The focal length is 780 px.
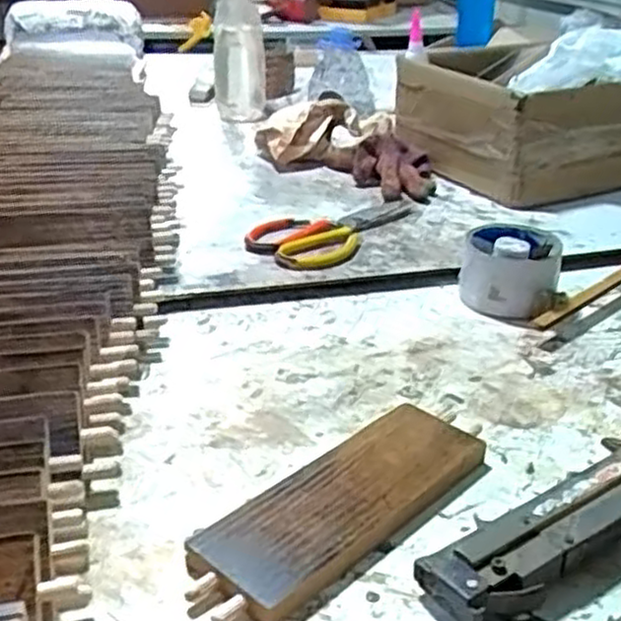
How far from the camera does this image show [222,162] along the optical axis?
1103mm

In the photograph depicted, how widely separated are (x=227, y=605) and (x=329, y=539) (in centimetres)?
6.2

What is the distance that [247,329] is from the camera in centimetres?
64.9

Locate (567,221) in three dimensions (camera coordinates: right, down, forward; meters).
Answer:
(0.279, -0.097, 0.838)

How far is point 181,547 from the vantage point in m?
0.418

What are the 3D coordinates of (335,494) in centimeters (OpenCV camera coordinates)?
(1.4, 10.3, 43.6)

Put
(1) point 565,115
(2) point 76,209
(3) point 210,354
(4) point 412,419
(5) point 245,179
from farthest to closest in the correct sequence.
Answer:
(5) point 245,179 → (1) point 565,115 → (2) point 76,209 → (3) point 210,354 → (4) point 412,419

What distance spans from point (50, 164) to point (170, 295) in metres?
0.227

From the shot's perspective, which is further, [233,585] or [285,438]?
[285,438]

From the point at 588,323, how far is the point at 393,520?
310 mm

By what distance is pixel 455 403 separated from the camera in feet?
1.809

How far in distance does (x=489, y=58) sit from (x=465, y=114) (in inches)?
7.38

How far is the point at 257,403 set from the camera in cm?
55.0

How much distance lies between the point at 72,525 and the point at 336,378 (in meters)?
0.239

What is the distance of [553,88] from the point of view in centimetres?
85.0

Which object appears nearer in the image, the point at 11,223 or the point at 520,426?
the point at 520,426

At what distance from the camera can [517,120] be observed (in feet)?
2.674

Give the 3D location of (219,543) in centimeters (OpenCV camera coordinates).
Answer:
(-4.7, 12.0, 40.4)

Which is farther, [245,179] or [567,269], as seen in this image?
[245,179]

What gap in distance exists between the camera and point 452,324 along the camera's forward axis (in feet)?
2.154

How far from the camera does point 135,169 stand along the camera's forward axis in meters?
0.785

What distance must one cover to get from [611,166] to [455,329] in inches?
14.73

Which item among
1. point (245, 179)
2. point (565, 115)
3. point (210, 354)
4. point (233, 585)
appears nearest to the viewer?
point (233, 585)
